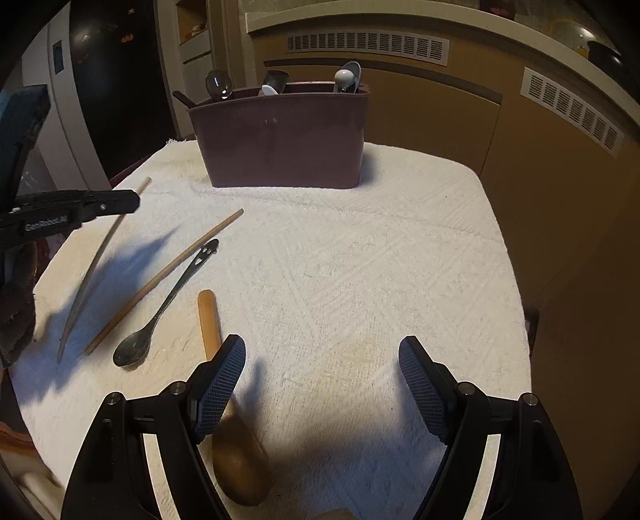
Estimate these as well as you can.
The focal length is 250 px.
Give the depth of the point at column 260, row 227 relative to the camera. A rough figure will do. Tell me briefly. 22 centimeters or so.
Between the point at column 437, row 113 and the point at column 199, row 338, which is at greater depth? Tell me briefly. That would be the point at column 437, row 113.
Which of the point at column 488, row 205 and the point at column 129, row 286 is the camera farther from? Tell me briefly. It's the point at column 488, row 205.
How far is the point at column 199, row 338 from the point at column 425, row 341? A rough figure will do. Tell me briefly. Roughly 15 centimeters.
Not the pixel distance, the real one: how far is the point at column 437, row 113 from the point at column 436, row 229? A rough figure will do. Tell me briefly. Close to 52 centimeters.
Which is more close to camera, the point at column 425, row 341 or the point at column 436, row 229? Tell me briefly. Closer: the point at column 425, row 341
How far would I have to move to get from the point at column 260, row 227 to the point at column 129, row 286 in a straight line? A rough figure will do. Tell me briefly. They're about 14 centimeters apart.
